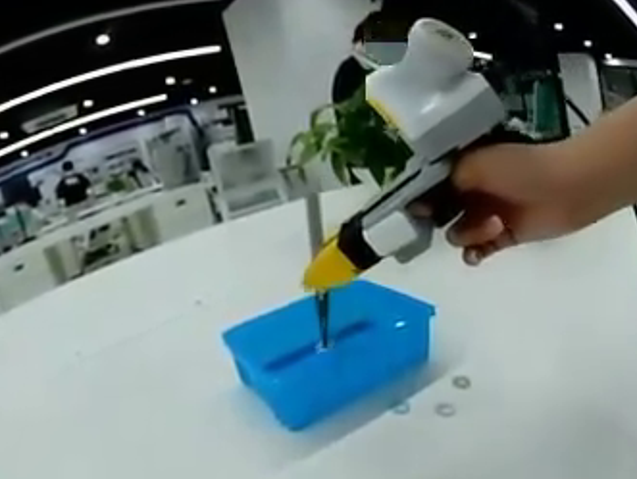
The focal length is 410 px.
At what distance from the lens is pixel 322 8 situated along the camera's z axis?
3.062 meters

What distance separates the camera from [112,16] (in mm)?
3019

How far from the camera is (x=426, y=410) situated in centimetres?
29.8

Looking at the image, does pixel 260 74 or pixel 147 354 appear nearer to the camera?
pixel 147 354

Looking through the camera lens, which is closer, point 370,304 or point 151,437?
point 151,437

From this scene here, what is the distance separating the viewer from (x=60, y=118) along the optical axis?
437.8cm

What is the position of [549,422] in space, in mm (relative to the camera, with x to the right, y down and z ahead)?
(187, 125, 258)

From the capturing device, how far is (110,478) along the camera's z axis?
0.257 metres

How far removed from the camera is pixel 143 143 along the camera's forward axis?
16.022ft

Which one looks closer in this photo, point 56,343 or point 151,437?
point 151,437

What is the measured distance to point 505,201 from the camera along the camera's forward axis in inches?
9.26

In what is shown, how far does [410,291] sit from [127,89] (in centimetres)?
530.8

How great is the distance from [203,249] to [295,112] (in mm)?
2644

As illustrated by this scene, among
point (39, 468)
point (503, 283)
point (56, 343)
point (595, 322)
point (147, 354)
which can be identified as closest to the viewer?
point (39, 468)

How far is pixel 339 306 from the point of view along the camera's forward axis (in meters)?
0.433

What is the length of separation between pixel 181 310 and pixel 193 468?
34.8 centimetres

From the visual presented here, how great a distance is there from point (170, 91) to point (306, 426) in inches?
214.43

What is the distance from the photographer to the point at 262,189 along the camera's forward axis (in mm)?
2966

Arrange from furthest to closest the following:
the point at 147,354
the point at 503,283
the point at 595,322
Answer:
the point at 503,283 → the point at 147,354 → the point at 595,322

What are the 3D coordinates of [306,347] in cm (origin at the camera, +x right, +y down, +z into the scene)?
(-1.1, 11.1, 40.9)

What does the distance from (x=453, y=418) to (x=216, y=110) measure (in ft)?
17.962

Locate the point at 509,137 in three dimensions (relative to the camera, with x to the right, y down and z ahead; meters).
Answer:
(0.119, -0.071, 0.232)

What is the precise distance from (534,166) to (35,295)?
2.742 meters
